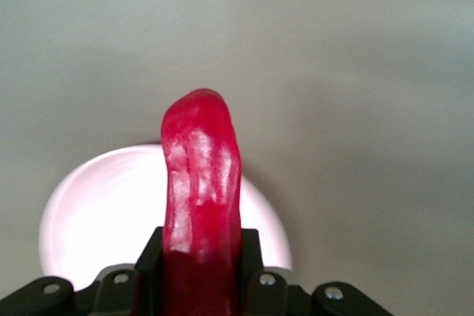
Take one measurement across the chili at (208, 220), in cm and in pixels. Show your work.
Actual span ≈ 2.6 cm
Edges: (165, 220), (240, 221)
Span in the image = √((240 - 165)² + (221 - 220)²) = 75 px
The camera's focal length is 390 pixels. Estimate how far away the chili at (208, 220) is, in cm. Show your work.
Distance = focal length × actual span / span in the image = 390 × 2.6 / 75 = 13.5 cm
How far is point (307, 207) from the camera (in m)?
0.306
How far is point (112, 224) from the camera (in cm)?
32.1
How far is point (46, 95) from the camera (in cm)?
31.3
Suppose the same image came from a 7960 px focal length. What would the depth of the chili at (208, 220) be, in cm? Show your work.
Distance = focal length × actual span / span in the image = 7960 × 2.6 / 75 = 275.9 cm
